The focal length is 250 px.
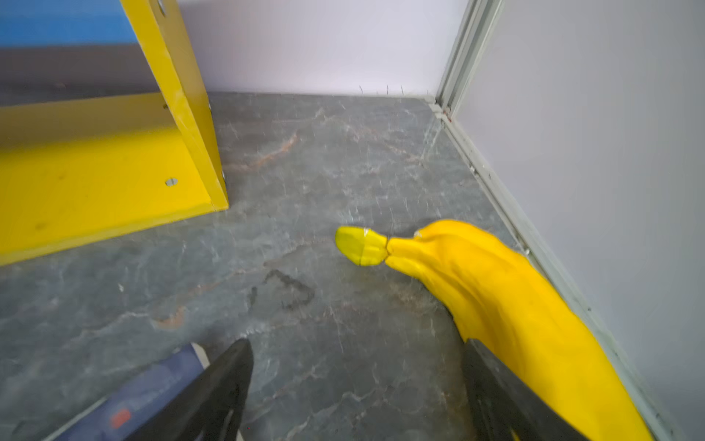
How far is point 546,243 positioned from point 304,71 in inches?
15.54

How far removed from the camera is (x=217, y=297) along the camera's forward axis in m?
0.184

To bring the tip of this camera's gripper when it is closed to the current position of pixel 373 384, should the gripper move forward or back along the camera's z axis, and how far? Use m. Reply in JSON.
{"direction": "forward", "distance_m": 0.068}

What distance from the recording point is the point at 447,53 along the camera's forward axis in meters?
0.418

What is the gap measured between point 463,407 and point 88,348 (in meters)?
0.243

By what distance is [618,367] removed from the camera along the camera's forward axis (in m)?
0.223

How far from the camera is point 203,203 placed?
0.219 meters

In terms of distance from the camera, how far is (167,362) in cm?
14.1

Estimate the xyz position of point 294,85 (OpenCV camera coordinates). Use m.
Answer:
(-0.098, -0.191, 0.396)

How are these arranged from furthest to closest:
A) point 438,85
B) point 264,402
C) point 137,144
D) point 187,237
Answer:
point 438,85, point 137,144, point 187,237, point 264,402

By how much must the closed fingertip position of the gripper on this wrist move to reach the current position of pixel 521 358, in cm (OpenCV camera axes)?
(8.3, 1.7, 2.8)

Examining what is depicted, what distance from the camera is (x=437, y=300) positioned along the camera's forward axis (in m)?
0.202

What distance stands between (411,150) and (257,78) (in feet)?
0.843

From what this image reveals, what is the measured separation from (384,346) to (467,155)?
26.3cm

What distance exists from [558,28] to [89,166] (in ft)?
1.584

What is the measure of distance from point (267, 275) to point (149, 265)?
0.091 meters

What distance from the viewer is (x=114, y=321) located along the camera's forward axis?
167 millimetres

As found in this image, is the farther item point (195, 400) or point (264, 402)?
point (264, 402)

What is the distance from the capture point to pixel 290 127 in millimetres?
322

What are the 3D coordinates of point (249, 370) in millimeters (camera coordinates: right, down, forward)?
(-41, 57, 96)

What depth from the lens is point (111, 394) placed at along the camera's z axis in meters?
0.131

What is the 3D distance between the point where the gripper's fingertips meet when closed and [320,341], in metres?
0.090

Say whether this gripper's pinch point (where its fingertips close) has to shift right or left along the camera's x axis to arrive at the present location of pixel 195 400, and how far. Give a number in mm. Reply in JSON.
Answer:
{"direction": "left", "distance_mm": 45}

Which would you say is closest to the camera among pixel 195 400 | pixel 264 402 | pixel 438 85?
pixel 195 400

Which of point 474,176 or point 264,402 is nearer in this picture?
point 264,402

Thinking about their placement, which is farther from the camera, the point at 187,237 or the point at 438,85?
the point at 438,85

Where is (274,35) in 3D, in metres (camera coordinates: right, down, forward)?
(-0.114, -0.233, 0.347)
